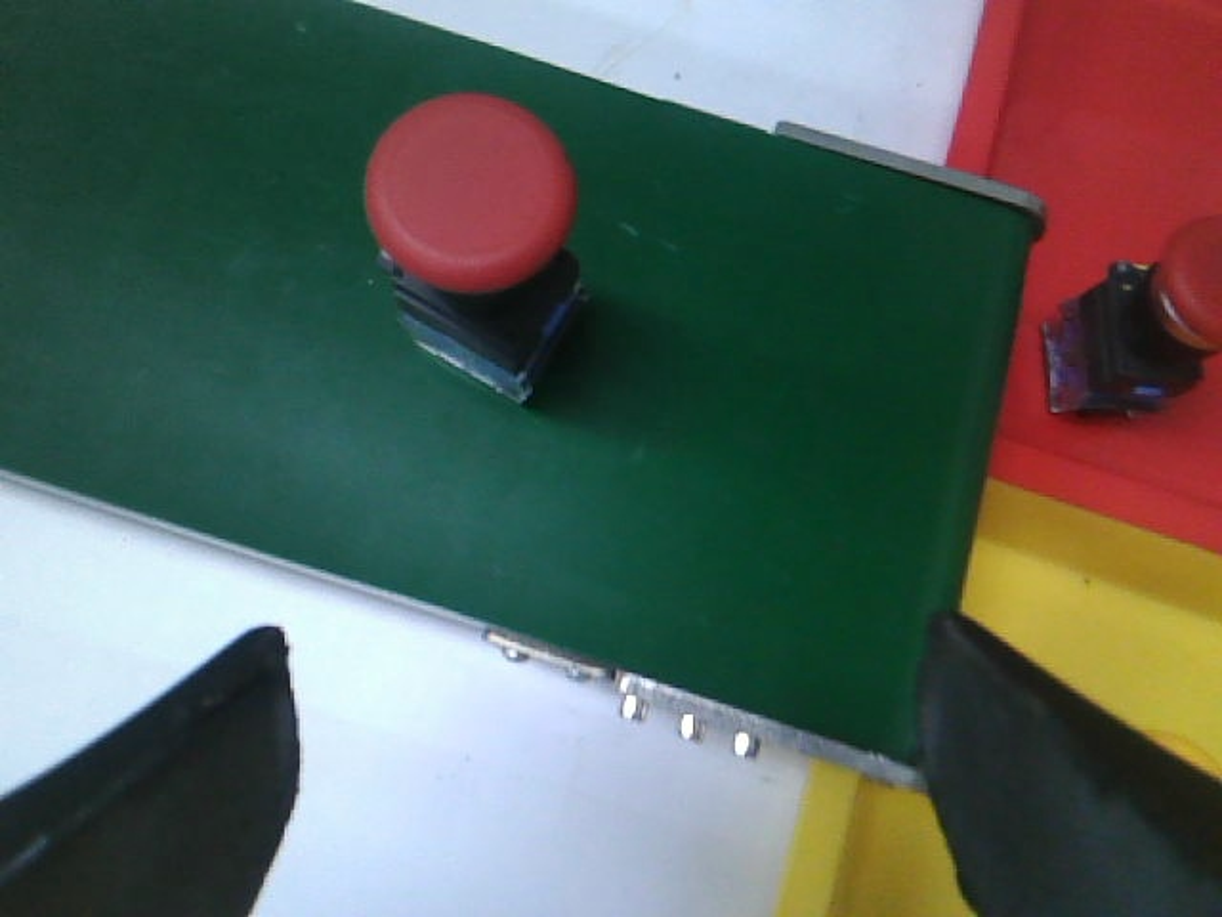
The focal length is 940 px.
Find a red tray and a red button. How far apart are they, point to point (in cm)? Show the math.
Red tray: at (1093, 100), depth: about 34.7 cm
Red button: at (468, 176), depth: about 16.8 cm
Gap across the image: about 21.7 cm
Depth gap = 34.7 - 16.8 = 17.9 cm
Straight-line distance = sqrt(gap across the image^2 + depth gap^2) = sqrt(21.7^2 + 17.9^2) = 28.1 cm
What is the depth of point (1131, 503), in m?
0.278
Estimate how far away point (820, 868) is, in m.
0.250
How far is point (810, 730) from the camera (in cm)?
22.1
